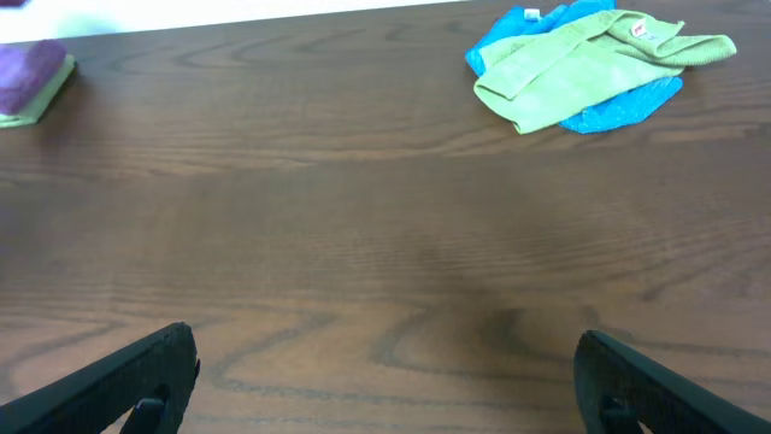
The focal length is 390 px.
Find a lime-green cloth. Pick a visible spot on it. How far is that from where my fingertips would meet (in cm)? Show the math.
Where the fingertips would meet: pixel (381, 359), depth: about 9.5 cm
Lime-green cloth: pixel (558, 71), depth: about 46.4 cm
Ahead = object depth - fingertip depth = 46.4 - 9.5 = 36.9 cm
Right of the fingertips: about 21.1 cm
Down from the fingertips: about -20.6 cm
Straight-line distance = sqrt(ahead^2 + right^2 + down^2) = sqrt(36.9^2 + 21.1^2 + (-20.6)^2) = 47.2 cm
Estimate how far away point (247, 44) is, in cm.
61.3
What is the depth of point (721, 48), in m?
0.463
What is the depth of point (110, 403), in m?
0.067
